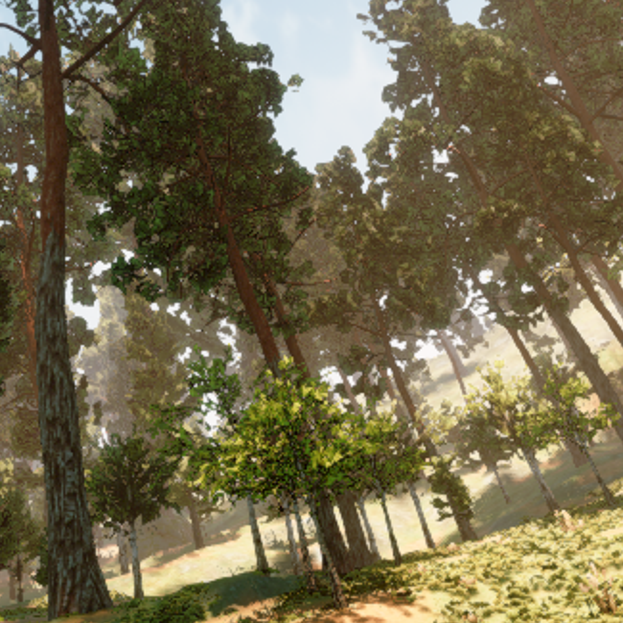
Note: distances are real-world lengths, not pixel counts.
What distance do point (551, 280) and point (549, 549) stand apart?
2420 cm

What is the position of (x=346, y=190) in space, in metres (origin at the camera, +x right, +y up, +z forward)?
(2.18, 8.35, 41.41)

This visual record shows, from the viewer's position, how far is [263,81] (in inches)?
1065

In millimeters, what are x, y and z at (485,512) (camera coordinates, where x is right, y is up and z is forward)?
(10695, -12331, 44516)

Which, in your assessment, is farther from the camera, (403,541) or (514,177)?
(403,541)

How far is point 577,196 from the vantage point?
38.2m

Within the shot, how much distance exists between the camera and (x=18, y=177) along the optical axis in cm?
4527

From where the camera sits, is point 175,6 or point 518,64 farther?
point 518,64

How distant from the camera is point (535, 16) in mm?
45799

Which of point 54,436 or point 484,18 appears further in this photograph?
point 484,18

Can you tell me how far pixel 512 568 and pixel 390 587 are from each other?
9.64ft

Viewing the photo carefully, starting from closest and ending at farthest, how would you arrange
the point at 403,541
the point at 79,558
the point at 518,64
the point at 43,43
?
the point at 79,558 → the point at 43,43 → the point at 518,64 → the point at 403,541

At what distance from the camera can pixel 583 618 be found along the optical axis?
46.5 feet

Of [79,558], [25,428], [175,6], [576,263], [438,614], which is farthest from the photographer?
[25,428]

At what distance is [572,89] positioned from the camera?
4389 cm

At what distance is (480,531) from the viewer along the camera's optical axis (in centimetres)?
4127

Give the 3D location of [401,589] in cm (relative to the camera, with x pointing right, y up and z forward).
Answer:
(196, -644, 1659)

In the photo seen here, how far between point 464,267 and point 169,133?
1077 inches

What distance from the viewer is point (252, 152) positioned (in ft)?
96.0

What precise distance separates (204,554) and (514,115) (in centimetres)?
3482

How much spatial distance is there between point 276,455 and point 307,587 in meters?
4.67

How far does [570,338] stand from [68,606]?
3033 cm

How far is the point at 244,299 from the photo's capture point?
81.2ft
